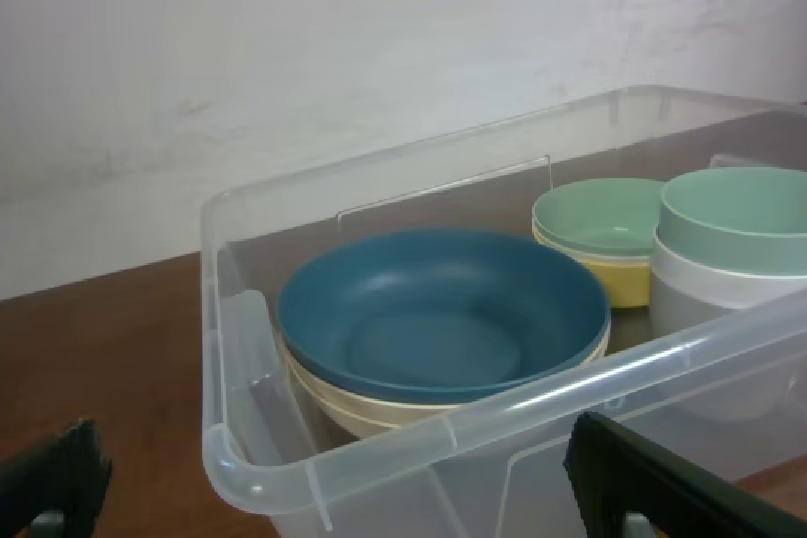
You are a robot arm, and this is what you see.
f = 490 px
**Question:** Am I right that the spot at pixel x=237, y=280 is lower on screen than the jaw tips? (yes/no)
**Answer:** no

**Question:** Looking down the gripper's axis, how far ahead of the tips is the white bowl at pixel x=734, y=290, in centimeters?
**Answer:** ~12.0 centimeters

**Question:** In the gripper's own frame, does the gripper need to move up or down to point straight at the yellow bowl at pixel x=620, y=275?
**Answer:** down

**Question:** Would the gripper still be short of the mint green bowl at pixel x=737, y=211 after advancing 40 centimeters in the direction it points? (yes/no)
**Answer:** no

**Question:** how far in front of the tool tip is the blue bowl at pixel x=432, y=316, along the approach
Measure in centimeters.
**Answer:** ~24.7 centimeters

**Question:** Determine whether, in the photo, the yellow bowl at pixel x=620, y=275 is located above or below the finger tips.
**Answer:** above

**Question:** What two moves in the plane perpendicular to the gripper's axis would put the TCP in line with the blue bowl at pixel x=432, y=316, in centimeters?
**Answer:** right 6.9 centimeters, then down 12.2 centimeters

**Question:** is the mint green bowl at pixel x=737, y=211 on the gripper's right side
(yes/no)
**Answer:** yes

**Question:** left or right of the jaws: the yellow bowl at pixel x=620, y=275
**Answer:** right

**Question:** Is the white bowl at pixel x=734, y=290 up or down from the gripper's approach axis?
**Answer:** down

